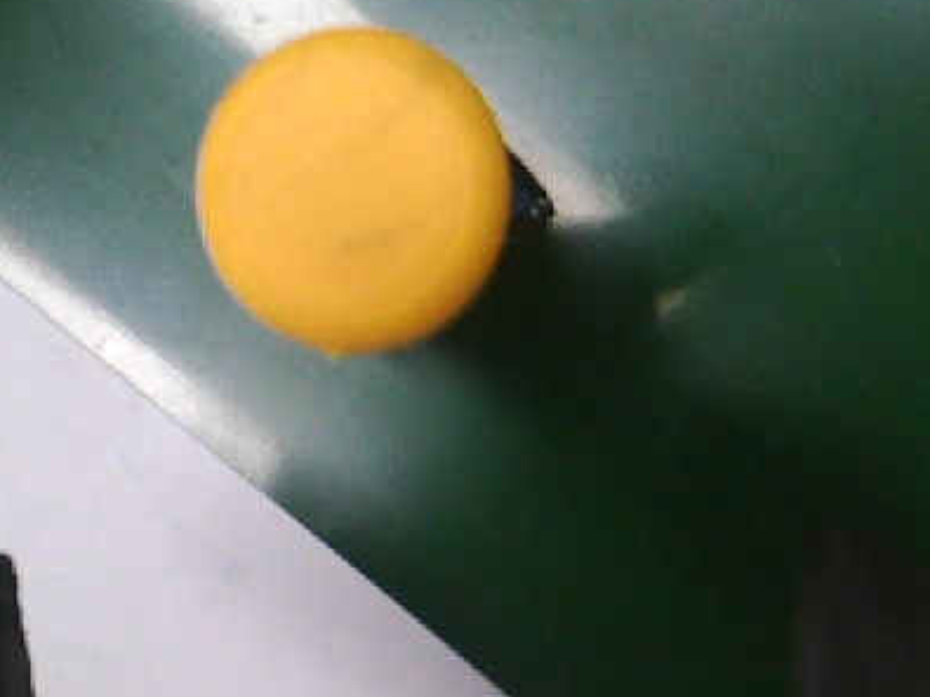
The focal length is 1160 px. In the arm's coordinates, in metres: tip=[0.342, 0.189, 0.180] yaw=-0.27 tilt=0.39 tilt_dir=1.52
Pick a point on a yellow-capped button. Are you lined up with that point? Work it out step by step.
Yellow-capped button: pixel (351, 163)
Spot straight below the gripper: (471, 502)
Offset right in the image: about -0.006 m
Offset up in the image: about 0.047 m
Image right, in the arm's axes = (cos(yaw), sin(yaw)) = (cos(-0.27), sin(-0.27)) = (0.964, -0.267)
Image up, in the arm's axes = (-sin(yaw), cos(yaw)) = (0.267, 0.964)
Move = offset right * image right + offset up * image up = -0.006 * (0.964, -0.267) + 0.047 * (0.267, 0.964) = (0.007, 0.047) m
Target = tip + move = (0.342, 0.189) + (0.007, 0.047) = (0.349, 0.236) m
Length of the move = sqrt(0.007^2 + 0.047^2) = 0.048 m
Lined up (within 0.02 m)? 0.048 >= 0.02, so no
